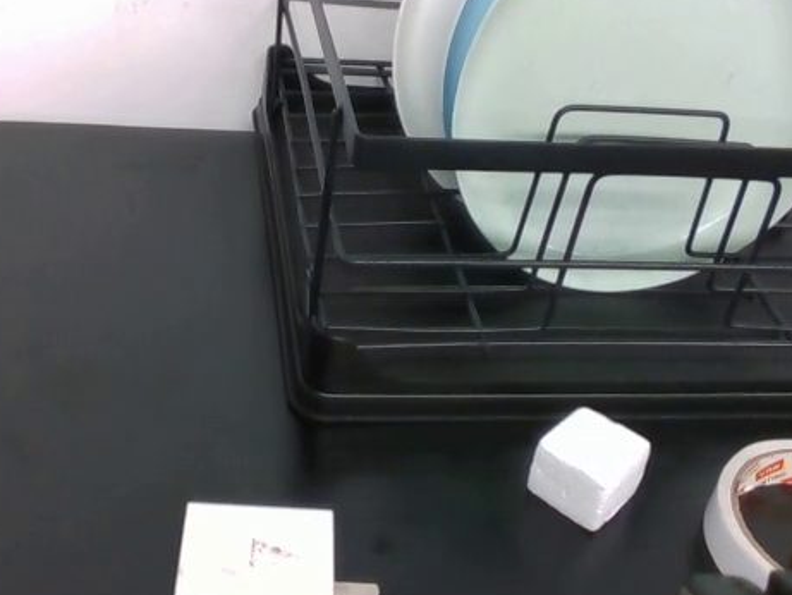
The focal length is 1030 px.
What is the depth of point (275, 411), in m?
0.45
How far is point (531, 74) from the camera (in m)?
0.48
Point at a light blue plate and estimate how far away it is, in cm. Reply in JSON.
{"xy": [480, 7], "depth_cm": 45.0}
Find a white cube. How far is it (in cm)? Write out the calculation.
Position in the image: (590, 463)
Opposite edges: (543, 437), (632, 494)
Size in the image = sqrt((632 - 543)^2 + (494 - 437)^2) = 106 px
Actual size: about 4.4 cm
Distance from the camera = focal length * actual size / size in the image = 1030 * 4.4 / 106 = 42.8 cm
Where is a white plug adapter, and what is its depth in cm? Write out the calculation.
Position in the image: (258, 588)
Opposite edges: (178, 575), (375, 585)
Size in the image = sqrt((375 - 178)^2 + (585 - 575)^2) = 197 px
Actual size: about 6.8 cm
Distance from the camera = focal length * actual size / size in the image = 1030 * 6.8 / 197 = 35.6 cm
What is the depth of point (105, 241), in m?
0.54
